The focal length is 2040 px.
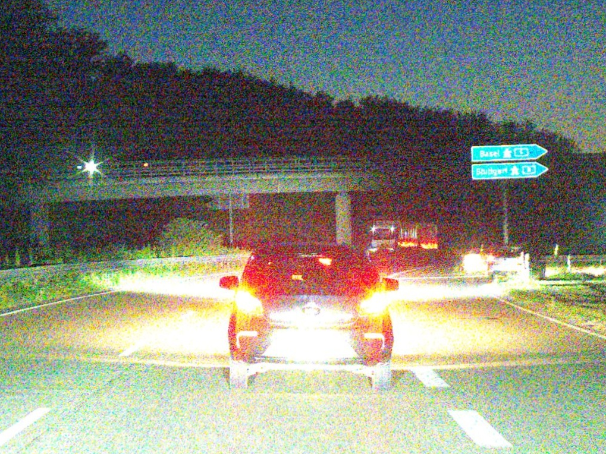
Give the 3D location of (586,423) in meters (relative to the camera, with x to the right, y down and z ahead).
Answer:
(2.37, 1.64, 17.12)

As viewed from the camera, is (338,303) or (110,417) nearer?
(110,417)

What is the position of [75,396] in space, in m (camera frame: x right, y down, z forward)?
(-2.16, 1.59, 19.21)

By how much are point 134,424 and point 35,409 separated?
4.74 feet

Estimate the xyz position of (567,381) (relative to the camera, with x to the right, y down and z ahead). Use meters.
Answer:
(2.85, 1.66, 22.01)

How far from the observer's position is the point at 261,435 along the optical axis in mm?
15671

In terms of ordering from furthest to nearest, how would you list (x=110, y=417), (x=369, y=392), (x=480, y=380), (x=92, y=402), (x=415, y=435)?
(x=480, y=380)
(x=369, y=392)
(x=92, y=402)
(x=110, y=417)
(x=415, y=435)

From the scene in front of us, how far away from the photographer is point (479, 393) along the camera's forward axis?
20.3 metres

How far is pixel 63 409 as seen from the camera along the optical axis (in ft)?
58.2

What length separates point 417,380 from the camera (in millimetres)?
21990

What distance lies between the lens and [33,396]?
62.9 ft

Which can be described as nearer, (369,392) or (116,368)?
(369,392)

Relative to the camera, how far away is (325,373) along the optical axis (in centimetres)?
1886

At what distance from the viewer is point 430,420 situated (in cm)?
1729

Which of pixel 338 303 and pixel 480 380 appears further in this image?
pixel 480 380

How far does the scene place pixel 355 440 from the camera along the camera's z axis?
15528 mm

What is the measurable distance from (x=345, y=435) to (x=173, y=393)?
13.3ft

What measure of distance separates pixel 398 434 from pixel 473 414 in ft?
6.21

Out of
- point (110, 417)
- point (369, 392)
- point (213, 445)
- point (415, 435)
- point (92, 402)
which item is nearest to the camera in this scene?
point (213, 445)

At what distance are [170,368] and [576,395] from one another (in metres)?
5.33

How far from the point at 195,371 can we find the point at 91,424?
6733 mm

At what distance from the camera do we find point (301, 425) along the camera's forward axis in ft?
54.6

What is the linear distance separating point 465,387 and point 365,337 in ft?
8.72
